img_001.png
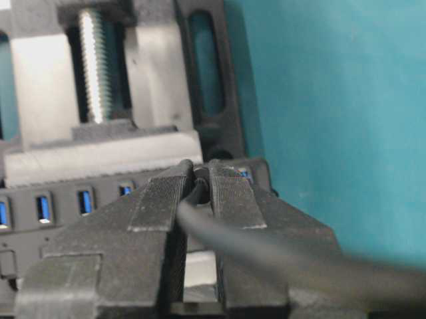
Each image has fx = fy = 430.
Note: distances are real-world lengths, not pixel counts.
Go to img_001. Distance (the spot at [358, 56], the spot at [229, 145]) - 111 mm
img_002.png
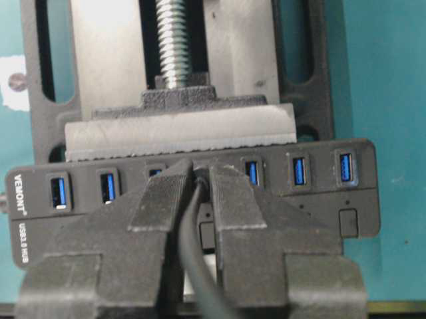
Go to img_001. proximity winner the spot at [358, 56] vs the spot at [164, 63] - the spot at [164, 63]
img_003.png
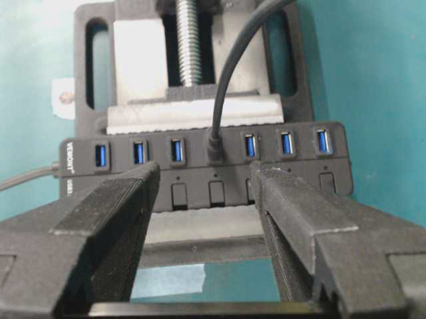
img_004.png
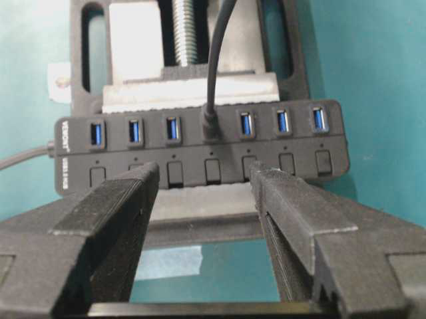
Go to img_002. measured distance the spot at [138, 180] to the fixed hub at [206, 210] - 33 mm
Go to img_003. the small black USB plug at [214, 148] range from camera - 229 mm
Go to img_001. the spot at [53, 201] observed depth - 222 mm
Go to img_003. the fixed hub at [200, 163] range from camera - 241 mm
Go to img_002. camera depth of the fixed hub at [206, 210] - 193 mm
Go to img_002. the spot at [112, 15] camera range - 211 mm
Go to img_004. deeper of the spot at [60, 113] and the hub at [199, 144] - the spot at [60, 113]
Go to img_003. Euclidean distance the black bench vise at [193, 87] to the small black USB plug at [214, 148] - 50 mm
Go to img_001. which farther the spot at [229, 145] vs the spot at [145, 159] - the spot at [229, 145]
